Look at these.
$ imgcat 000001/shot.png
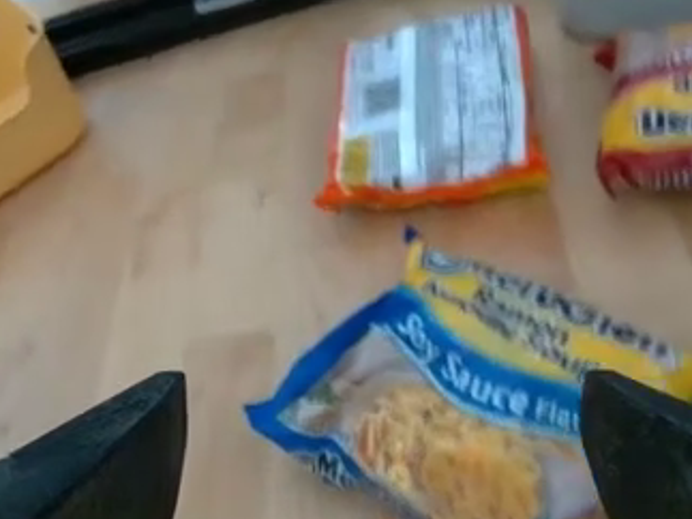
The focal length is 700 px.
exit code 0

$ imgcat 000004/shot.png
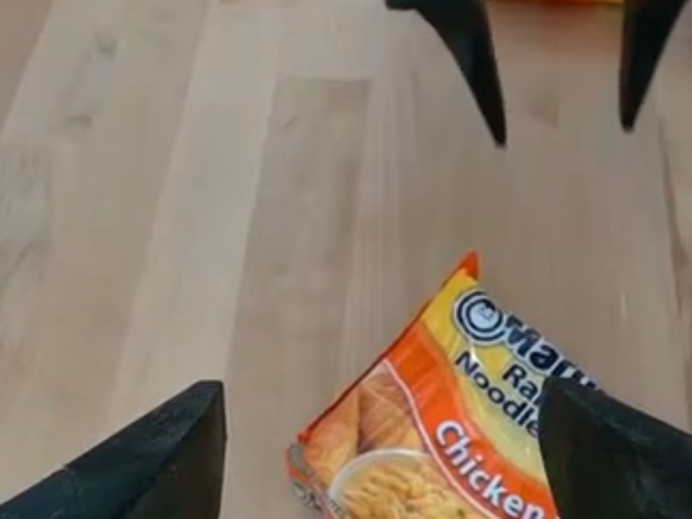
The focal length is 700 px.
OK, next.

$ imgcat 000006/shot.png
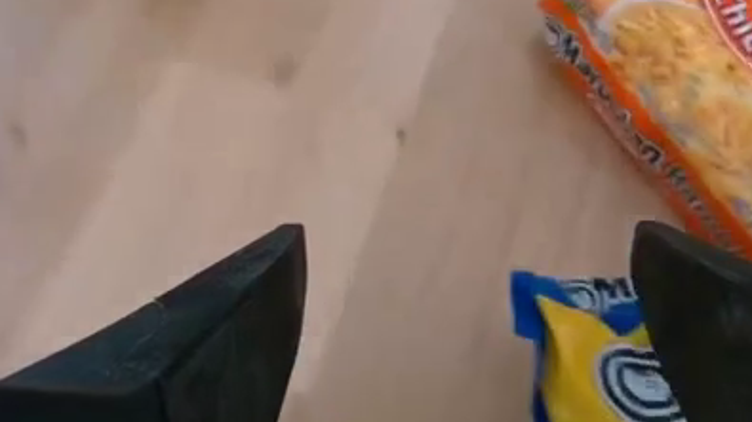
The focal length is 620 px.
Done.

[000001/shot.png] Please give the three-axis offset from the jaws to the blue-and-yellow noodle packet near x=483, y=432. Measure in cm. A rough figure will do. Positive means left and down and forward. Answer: -4, +6, +10
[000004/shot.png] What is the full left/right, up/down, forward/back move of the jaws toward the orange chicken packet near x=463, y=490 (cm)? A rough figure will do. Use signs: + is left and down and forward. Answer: -3, +9, +10
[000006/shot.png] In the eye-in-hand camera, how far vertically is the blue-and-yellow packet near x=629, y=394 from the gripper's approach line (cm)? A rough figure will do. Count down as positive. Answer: +4
